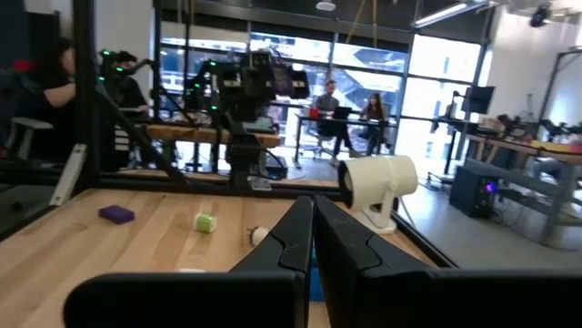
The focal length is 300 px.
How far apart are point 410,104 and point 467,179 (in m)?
1.701

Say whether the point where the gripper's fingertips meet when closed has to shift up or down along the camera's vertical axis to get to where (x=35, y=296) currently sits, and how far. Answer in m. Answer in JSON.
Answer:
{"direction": "down", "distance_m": 0.149}

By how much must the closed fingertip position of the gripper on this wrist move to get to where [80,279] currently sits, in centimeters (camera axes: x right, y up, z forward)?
(-29.8, -14.3, 29.3)

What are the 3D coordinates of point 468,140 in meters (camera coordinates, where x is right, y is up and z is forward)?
(2.141, 0.246, 3.518)

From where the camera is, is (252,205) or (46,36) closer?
(252,205)

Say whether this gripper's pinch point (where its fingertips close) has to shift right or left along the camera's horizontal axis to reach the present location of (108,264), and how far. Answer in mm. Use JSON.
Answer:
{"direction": "left", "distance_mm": 282}

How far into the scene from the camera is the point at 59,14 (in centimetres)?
304.5

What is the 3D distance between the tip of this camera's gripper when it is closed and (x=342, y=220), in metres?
0.026

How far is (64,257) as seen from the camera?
17.39 inches

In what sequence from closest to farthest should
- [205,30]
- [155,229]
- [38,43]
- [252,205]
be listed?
[155,229] < [252,205] < [38,43] < [205,30]

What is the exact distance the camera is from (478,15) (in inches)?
167.01

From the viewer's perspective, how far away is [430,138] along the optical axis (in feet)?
14.631

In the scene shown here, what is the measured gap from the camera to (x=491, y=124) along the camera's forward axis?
3.428 meters

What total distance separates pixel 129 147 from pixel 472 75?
4.704 m

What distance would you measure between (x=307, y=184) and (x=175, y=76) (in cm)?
320.4

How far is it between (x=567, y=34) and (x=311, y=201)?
17.174ft

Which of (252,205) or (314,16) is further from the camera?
(314,16)

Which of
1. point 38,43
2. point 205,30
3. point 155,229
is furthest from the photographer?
point 205,30

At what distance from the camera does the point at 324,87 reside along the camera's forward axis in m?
4.374

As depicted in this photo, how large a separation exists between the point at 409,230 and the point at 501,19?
476.8 cm

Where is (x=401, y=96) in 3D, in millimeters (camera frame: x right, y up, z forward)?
(1685, 982, 4455)

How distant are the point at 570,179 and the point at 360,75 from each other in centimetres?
271.0

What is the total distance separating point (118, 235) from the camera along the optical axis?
52.2cm

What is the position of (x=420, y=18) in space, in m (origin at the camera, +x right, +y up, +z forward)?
(1.850, 2.013, 4.153)

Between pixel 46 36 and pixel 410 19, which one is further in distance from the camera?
pixel 410 19

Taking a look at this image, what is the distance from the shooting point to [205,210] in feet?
2.180

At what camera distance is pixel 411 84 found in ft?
14.509
